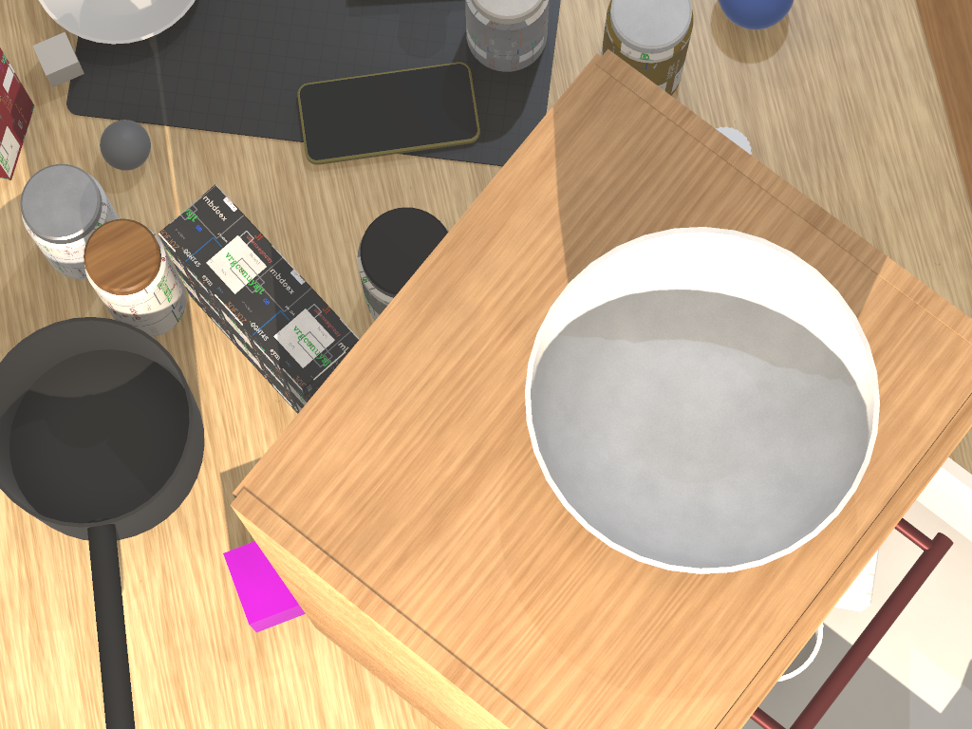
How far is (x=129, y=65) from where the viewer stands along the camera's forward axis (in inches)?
77.72

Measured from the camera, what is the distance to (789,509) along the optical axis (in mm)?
1240

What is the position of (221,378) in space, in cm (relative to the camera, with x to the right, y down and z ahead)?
(-22.1, 1.2, 191.5)

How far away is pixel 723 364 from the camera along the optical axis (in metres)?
1.274

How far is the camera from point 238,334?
1812 mm

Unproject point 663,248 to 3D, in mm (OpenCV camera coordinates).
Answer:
(97, -64, 1252)

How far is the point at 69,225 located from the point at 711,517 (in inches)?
29.77

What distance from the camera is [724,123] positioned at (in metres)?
1.964

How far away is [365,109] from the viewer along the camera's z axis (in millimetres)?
1956

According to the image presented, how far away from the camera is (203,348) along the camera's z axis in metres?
1.921

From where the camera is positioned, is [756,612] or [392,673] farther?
[392,673]

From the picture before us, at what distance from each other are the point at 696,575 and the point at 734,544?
3.3 centimetres

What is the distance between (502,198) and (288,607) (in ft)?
2.001

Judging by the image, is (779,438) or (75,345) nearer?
(779,438)

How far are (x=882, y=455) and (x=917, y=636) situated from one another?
31.9cm

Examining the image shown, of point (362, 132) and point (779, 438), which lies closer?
point (779, 438)

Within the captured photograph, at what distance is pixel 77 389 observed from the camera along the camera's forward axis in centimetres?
190.9
